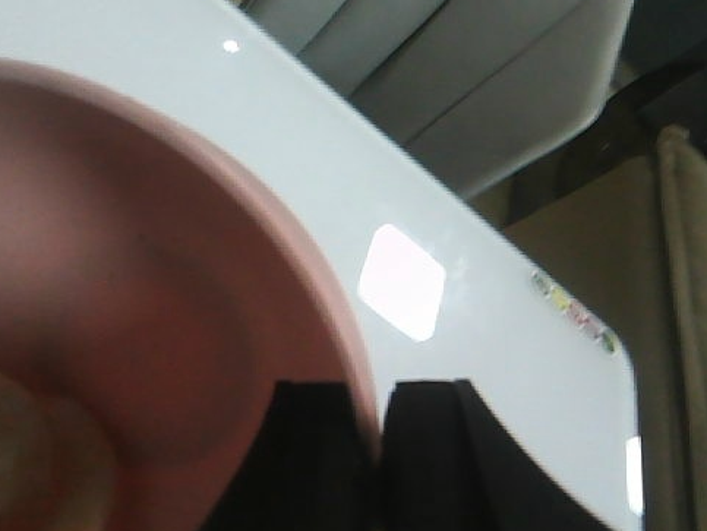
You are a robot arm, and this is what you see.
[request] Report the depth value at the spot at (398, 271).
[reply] 60.6 centimetres
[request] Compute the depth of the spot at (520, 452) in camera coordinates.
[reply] 9.0 centimetres
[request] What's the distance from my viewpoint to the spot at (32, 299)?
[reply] 16.5 centimetres
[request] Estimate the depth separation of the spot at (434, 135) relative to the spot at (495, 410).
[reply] 53.2 centimetres
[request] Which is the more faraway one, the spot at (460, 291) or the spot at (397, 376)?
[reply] the spot at (460, 291)
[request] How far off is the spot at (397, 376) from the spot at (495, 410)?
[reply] 11.3 centimetres
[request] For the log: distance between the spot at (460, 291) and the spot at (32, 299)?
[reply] 51.3 centimetres
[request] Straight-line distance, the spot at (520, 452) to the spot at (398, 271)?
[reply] 51.7 centimetres
